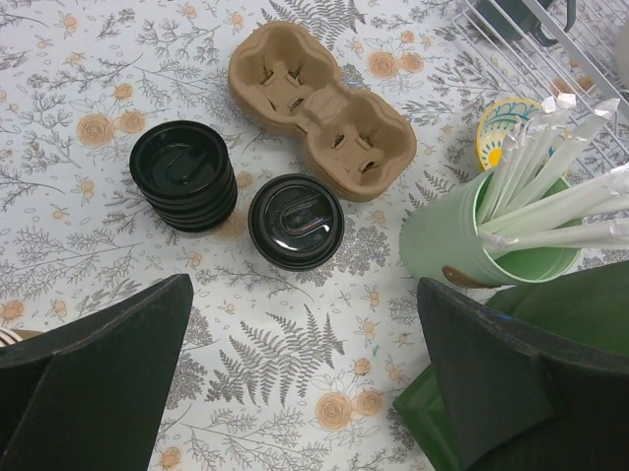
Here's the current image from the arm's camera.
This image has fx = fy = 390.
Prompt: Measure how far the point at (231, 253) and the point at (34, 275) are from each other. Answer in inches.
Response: about 8.0 inches

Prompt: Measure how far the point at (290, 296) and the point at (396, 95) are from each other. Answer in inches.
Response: about 11.4 inches

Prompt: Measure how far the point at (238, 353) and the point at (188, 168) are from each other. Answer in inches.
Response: about 7.9 inches

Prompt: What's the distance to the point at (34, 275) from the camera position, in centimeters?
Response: about 39.3 centimeters

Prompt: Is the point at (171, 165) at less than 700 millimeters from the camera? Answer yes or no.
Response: yes

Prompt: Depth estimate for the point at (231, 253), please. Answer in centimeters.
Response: about 43.0 centimeters

